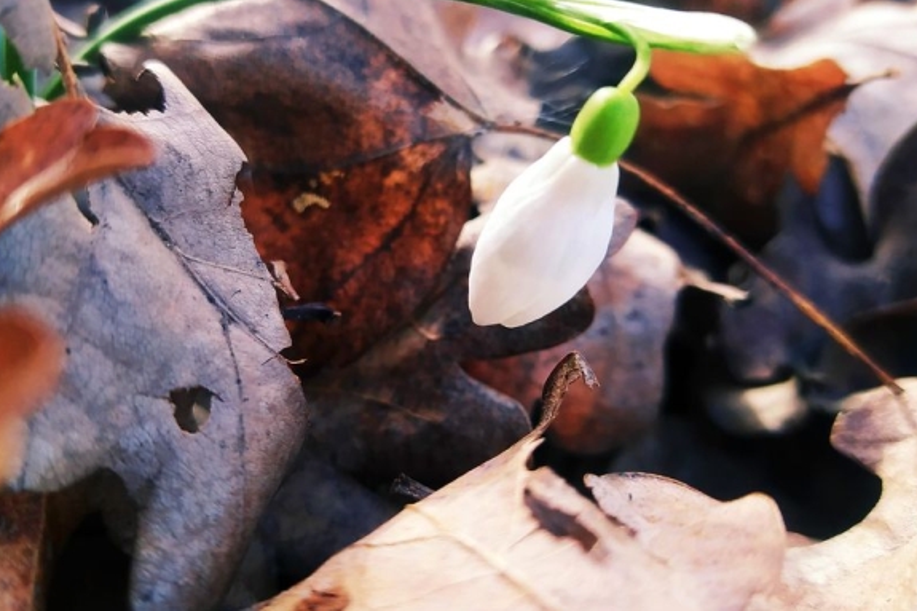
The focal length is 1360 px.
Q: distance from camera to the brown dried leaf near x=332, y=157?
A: 149 mm
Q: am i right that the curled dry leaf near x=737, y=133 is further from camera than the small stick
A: yes
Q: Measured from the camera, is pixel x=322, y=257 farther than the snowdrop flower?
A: yes
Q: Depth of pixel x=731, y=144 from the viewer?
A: 177 mm
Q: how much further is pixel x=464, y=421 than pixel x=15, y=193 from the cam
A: 27 mm
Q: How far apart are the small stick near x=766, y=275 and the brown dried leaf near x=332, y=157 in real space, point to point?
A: 50 mm
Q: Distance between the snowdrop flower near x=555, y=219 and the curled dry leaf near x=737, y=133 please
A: 64 mm
